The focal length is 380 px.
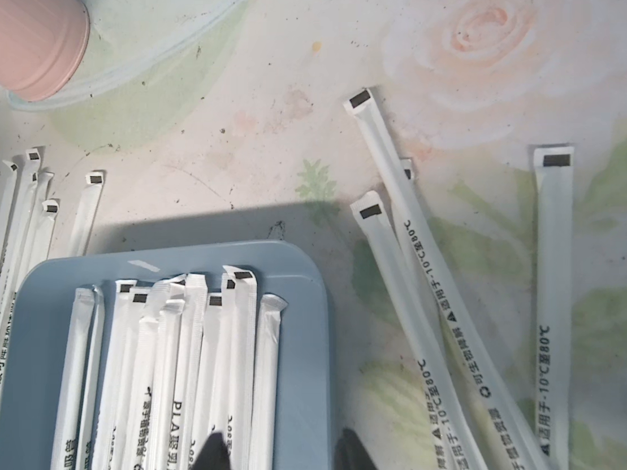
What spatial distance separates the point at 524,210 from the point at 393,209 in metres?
0.06

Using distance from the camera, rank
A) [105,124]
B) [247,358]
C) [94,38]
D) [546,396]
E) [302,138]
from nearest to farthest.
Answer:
1. [546,396]
2. [247,358]
3. [302,138]
4. [105,124]
5. [94,38]

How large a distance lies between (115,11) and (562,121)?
317 mm

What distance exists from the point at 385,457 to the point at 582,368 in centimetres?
8.8

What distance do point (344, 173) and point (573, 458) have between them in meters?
0.15

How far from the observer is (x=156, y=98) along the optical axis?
26.0cm

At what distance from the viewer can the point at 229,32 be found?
253 mm

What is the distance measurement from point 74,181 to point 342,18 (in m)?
0.22

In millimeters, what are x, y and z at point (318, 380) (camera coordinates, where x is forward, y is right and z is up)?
(192, 1, -67)

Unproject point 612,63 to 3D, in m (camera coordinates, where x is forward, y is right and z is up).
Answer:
(0.188, 0.133, 0.073)

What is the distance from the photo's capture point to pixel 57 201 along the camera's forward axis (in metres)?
0.27

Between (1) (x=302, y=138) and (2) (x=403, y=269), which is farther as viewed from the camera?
(1) (x=302, y=138)

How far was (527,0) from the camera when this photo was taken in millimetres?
204

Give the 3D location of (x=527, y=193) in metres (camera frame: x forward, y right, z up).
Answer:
(0.187, 0.096, 0.018)

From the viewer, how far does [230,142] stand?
9.28 inches

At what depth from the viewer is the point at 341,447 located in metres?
0.09

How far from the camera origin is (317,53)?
0.758ft

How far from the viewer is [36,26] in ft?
0.84

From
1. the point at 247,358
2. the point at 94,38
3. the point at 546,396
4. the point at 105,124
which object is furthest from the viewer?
the point at 94,38

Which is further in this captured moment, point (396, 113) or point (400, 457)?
point (396, 113)

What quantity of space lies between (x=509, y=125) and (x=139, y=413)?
23.7 cm

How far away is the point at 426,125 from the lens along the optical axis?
0.20 metres

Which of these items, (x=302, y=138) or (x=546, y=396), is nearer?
(x=546, y=396)
